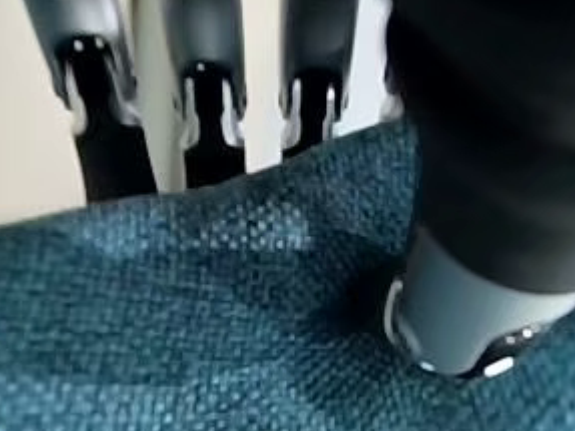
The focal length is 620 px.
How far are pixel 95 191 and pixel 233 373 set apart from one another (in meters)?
0.076

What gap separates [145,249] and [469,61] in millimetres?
52

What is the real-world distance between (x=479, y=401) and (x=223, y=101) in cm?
9.9

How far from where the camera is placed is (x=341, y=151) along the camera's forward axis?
10.5cm

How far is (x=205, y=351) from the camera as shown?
0.286 ft

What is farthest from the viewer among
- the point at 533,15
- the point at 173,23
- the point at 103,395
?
the point at 173,23

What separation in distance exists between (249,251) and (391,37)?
0.129 feet

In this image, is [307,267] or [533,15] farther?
[307,267]

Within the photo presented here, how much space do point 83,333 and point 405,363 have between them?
0.159 ft

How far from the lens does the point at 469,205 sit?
0.070 m

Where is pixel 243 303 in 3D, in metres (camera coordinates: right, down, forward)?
(-0.007, 0.013, 0.091)

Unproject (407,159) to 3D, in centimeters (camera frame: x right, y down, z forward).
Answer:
(2.0, -0.9, 10.7)

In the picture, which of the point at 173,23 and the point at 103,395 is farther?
the point at 173,23

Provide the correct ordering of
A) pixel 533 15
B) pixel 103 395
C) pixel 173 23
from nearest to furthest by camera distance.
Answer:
pixel 533 15 < pixel 103 395 < pixel 173 23

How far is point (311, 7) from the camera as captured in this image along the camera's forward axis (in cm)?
14.8

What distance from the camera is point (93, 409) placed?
0.080 meters

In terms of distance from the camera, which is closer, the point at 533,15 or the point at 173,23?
the point at 533,15

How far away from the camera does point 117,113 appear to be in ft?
0.480

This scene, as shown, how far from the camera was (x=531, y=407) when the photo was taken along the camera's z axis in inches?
3.61

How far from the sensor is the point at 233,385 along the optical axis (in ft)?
0.286

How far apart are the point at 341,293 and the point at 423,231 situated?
2.1cm

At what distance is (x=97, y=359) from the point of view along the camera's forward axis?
82 mm

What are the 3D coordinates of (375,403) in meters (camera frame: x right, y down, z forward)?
(0.013, 0.029, 0.092)
